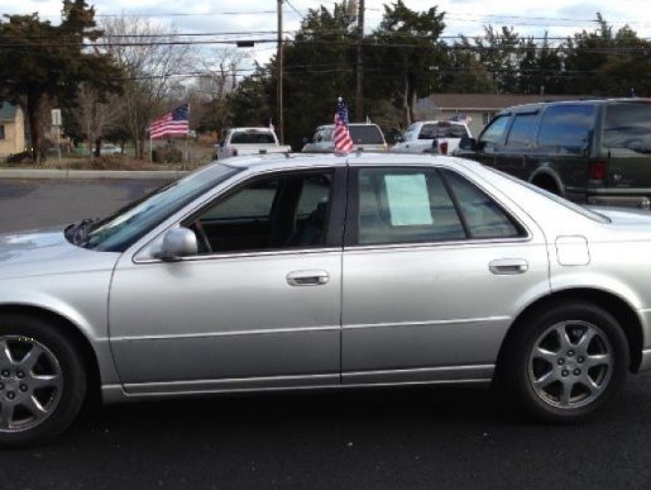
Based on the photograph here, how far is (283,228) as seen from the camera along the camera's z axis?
16.7 feet

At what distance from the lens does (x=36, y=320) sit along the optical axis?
14.3 feet

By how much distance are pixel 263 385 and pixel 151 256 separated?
0.88 meters

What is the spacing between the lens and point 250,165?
5.02 metres

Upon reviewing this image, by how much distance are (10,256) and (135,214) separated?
785 millimetres

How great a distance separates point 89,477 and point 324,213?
1.82 meters

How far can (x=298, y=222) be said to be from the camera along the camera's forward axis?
5.00 m

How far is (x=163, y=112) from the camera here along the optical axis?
54867mm

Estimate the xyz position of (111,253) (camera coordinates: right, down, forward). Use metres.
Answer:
(-1.09, 0.04, 4.54)

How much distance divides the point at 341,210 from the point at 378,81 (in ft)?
174

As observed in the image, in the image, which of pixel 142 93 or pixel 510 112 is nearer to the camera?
pixel 510 112

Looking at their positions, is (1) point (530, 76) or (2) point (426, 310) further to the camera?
(1) point (530, 76)

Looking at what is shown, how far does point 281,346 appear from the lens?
4554 mm

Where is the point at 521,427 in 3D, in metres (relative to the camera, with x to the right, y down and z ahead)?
(1.07, 0.99, 4.96)

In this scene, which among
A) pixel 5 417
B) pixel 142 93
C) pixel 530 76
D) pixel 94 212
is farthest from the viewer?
pixel 530 76

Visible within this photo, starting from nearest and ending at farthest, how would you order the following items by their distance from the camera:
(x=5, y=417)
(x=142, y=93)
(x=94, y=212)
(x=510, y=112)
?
(x=5, y=417), (x=510, y=112), (x=94, y=212), (x=142, y=93)

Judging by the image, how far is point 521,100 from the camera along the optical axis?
60.6m

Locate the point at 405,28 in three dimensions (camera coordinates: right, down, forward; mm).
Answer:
(4870, -13301, 56331)

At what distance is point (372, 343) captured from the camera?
4661 mm

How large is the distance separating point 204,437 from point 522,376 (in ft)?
5.66

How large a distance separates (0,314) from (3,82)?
4004cm

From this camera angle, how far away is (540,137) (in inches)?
483
